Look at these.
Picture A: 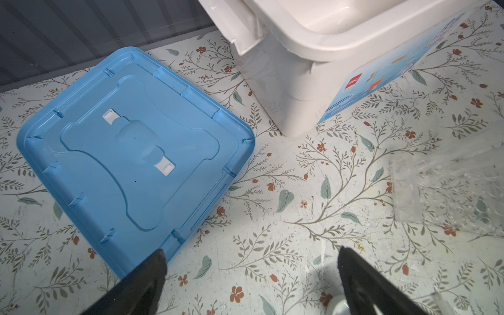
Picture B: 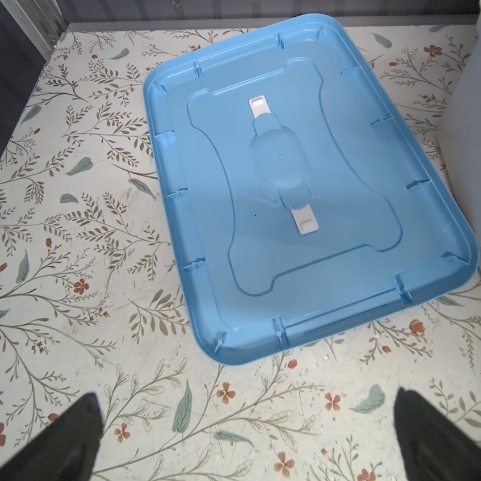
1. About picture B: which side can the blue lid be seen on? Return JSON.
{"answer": "right"}
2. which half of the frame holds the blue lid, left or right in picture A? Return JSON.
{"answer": "left"}
